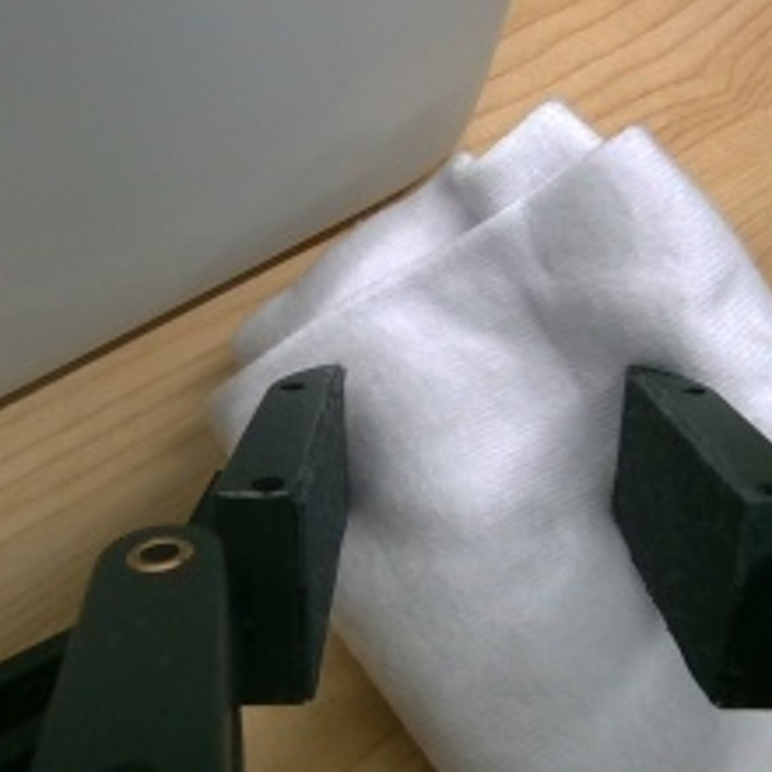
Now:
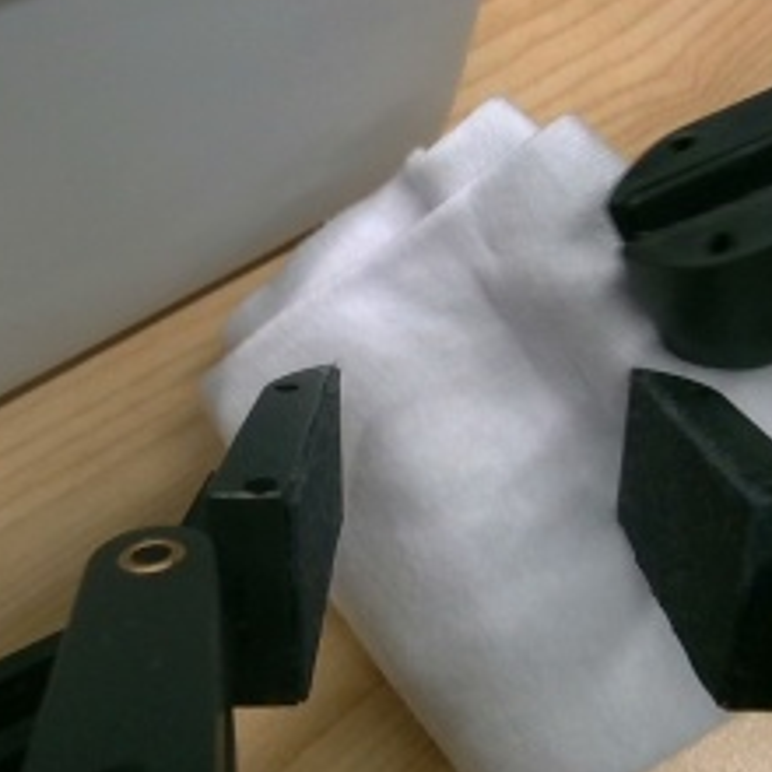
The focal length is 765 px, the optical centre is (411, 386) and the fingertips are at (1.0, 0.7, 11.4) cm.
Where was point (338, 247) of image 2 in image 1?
[372, 255]
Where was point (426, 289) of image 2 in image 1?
[470, 305]
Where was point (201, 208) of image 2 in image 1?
[209, 205]
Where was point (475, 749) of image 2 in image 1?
[471, 762]
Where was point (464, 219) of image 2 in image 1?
[517, 234]
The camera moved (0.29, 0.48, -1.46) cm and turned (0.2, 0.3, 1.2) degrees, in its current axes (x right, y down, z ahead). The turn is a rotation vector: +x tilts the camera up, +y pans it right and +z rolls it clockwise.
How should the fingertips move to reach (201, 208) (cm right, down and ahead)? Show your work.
Same point in image 1: (209, 205)
Lens distortion: small
With the camera's turn undone = (209, 205) rotated by (-0.2, -0.3, -1.2) degrees = (201, 212)
Disparity in y = 212 - 208 = 4 px, too small to triangulate
Depth by eye ≈ 18.2 cm
Right of the camera = (x - centre x) * depth / focal length = (201 - 411) * 18.2 / 765 = -5.0 cm
Down from the camera = (y - centre y) * depth / focal length = (208 - 386) * 18.2 / 765 = -4.2 cm
From the fingertips = (right, down, depth) - fingertips = (-5.0, -4.2, 18.2) - (1.0, 0.7, 11.4) = (-6.0, -4.9, 6.8) cm
Would closing now pinch that exact spot? no
